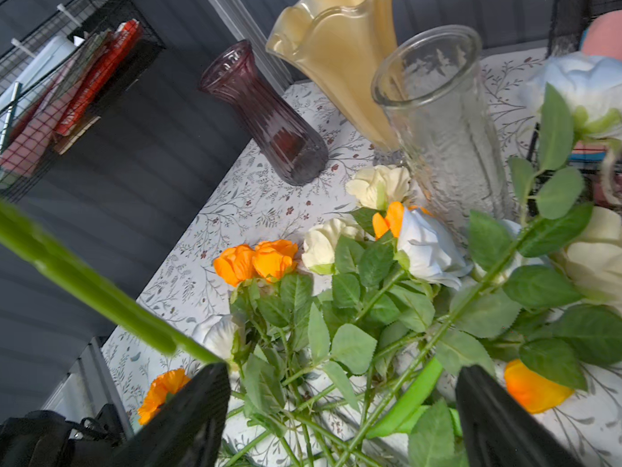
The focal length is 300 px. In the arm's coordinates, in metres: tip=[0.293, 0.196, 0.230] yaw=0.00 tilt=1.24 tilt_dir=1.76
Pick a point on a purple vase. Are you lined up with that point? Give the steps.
Purple vase: pixel (267, 116)
Spot straight below the gripper: (480, 451)
Offset right in the image: about -0.177 m
Offset up in the image: about 0.369 m
Image right, in the arm's axes = (cos(yaw), sin(yaw)) = (cos(0.00), sin(0.00)) = (1.000, 0.000)
Image up, in the arm's axes = (-sin(yaw), cos(yaw)) = (0.000, 1.000)
Move = offset right * image right + offset up * image up = -0.177 * (1.000, 0.000) + 0.369 * (0.000, 1.000) = (-0.177, 0.369) m
Goal = tip + move = (0.293, 0.196) + (-0.177, 0.369) = (0.116, 0.565) m
Length of the move = sqrt((-0.177)^2 + 0.369^2) = 0.409 m
Lined up (within 0.02 m)? 0.409 >= 0.02, so no
